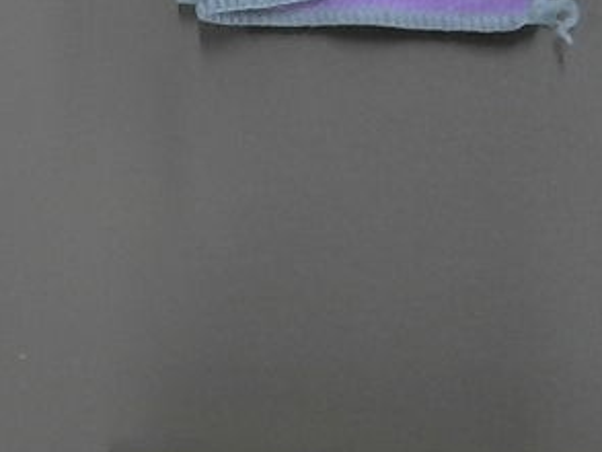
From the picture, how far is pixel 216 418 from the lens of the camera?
0.984ft

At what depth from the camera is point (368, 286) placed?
290mm

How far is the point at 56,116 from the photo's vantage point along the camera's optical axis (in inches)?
12.19

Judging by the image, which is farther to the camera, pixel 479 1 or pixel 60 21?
pixel 60 21

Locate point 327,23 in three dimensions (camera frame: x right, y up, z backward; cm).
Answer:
(0.8, 6.1, -28.4)

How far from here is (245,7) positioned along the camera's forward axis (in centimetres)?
28.4

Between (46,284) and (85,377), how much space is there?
32 mm

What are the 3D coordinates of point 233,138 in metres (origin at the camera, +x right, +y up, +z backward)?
(-0.021, 0.028, -0.298)

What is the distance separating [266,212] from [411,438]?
0.081 m

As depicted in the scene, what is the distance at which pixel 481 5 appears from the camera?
0.274 m

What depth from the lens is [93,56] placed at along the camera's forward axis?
1.007ft

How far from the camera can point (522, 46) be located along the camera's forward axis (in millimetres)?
280

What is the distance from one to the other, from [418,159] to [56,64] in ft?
0.400

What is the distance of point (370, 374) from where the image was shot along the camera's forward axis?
290 mm

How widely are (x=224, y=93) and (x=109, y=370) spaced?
95 mm

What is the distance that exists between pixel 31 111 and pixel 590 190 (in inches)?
7.02

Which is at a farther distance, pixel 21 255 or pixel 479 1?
pixel 21 255

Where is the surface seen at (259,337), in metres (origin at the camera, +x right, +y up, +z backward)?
(-0.013, -0.034, -0.297)

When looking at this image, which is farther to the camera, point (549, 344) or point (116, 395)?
point (116, 395)

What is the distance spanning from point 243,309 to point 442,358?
0.063m

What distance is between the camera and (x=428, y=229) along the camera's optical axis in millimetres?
286
